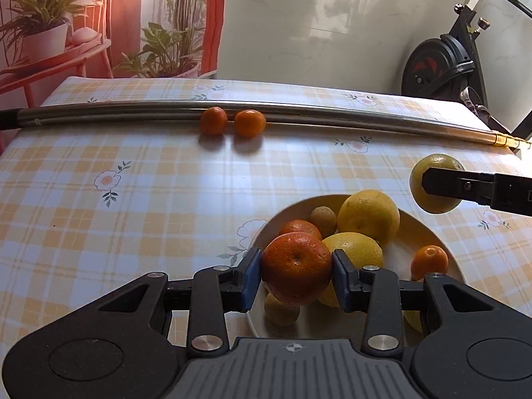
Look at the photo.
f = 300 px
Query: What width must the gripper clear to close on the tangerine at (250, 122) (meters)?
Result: That'd be about 0.040m.
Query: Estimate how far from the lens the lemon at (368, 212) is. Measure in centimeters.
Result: The lemon at (368, 212) sits about 24.2cm away.
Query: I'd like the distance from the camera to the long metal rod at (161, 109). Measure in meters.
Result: The depth is 0.360m.
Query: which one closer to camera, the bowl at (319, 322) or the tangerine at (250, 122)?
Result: The closer one is the bowl.
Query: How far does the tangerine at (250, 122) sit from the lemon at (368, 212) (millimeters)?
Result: ~194mm
